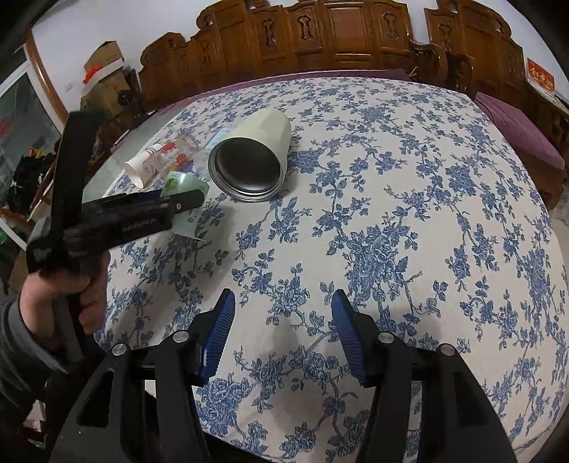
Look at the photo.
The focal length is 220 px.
The depth of the surface at 167,299 is 8.7 inches.
The surface at 192,95 sits 51.4 inches from the camera.
The surface at 110,332 appears at a camera distance of 8.3 inches.
The z-distance from the camera to the surface at 257,389 is 6.0 inches.
